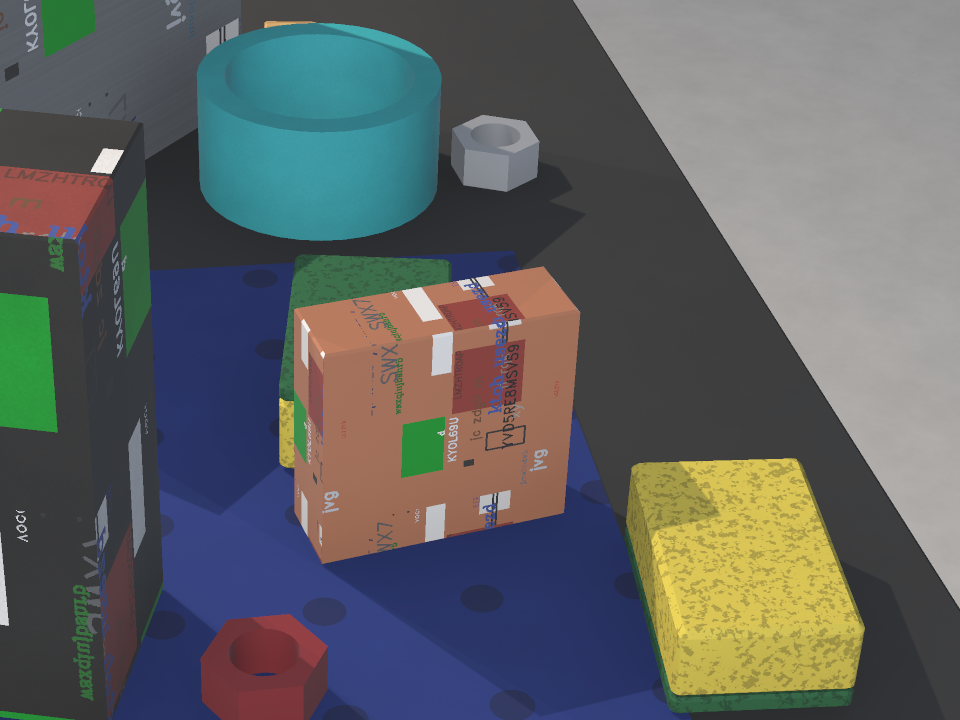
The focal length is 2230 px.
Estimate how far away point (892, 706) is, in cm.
66.6
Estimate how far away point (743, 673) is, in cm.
65.1
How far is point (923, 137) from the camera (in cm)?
264.1
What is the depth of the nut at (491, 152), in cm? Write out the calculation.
Actual size ≈ 3.6 cm
Edge pixels: (451, 150), (537, 156)
Size in pixels = √((537 − 451)² + (156 − 150)²) = 86 px
Distance = focal length × actual size ÷ size in pixels = 2230 × 3.6 ÷ 86 = 93.3 cm
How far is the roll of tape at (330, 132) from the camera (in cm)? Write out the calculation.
Actual size ≈ 9.5 cm
Edge pixels: (198, 132), (438, 132)
Size in pixels = 438 − 198 = 240 px
Distance = focal length × actual size ÷ size in pixels = 2230 × 9.5 ÷ 240 = 88.3 cm
